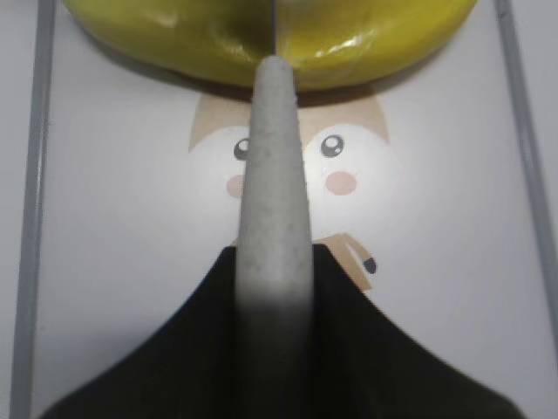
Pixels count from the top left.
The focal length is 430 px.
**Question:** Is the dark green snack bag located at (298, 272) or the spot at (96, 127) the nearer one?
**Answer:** dark green snack bag not found

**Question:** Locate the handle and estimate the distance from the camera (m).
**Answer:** (277, 174), 0.101 m

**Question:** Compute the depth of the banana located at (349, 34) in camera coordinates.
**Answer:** 0.167 m

